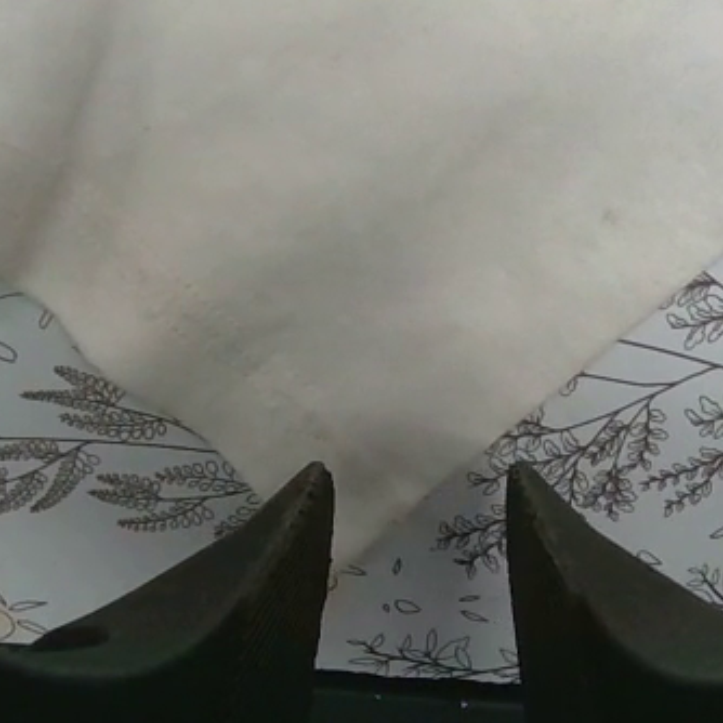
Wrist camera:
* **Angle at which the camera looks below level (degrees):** 72 degrees
